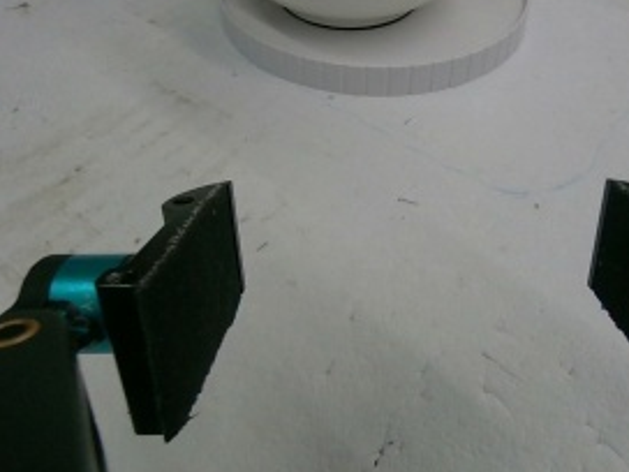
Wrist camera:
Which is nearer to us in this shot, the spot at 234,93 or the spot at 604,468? The spot at 604,468.
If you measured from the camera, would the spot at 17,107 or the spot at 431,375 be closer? The spot at 431,375.
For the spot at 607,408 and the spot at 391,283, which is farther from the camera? The spot at 391,283.
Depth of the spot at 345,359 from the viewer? 0.149 m.
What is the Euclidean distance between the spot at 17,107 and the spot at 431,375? 0.211 m.
